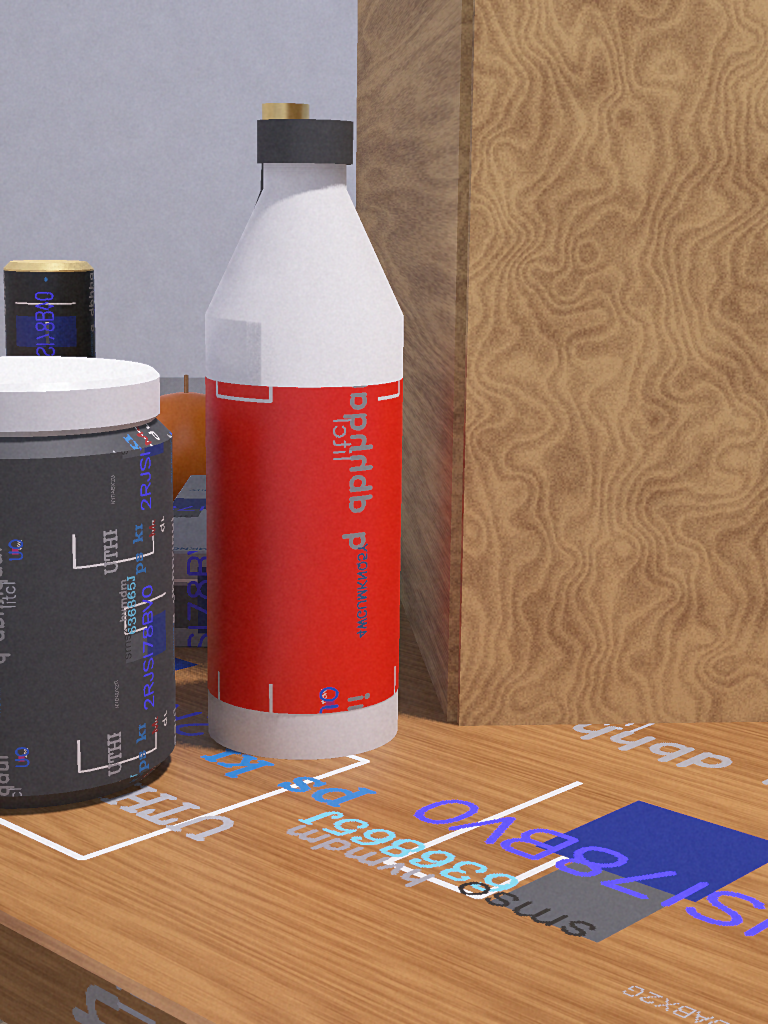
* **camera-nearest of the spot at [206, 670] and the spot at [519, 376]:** the spot at [519, 376]
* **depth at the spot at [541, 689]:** 55.3 cm
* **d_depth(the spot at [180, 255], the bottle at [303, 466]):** 389.3 cm
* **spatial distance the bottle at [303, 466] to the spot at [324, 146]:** 9.8 cm
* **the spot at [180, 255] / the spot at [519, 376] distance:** 395.8 cm
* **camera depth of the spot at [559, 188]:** 52.2 cm
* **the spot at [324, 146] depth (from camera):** 50.0 cm
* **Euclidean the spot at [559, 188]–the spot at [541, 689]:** 16.5 cm
